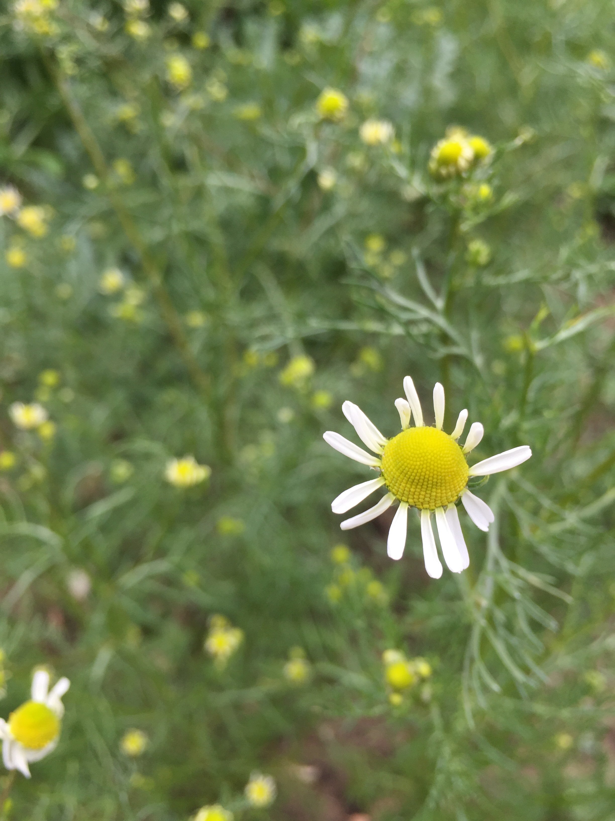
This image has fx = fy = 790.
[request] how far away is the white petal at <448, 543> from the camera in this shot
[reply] ~7.7 cm
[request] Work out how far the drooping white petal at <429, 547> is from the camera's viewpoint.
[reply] ~7.8 cm
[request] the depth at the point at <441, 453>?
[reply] ~7.6 cm
